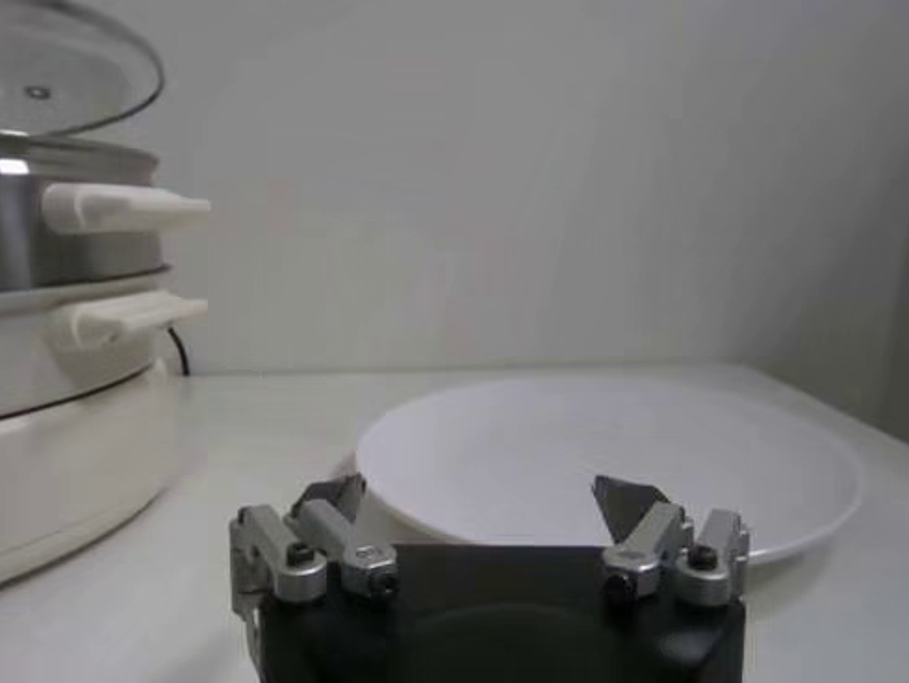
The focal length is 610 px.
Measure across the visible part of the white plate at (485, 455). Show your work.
Real size: about 29.8 cm
Edges: (361, 445), (861, 478)
Size in the image = sqrt((861 - 361)^2 + (478 - 445)^2) = 501 px
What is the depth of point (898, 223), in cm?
70.3
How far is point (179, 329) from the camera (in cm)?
70.8
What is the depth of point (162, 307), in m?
0.342
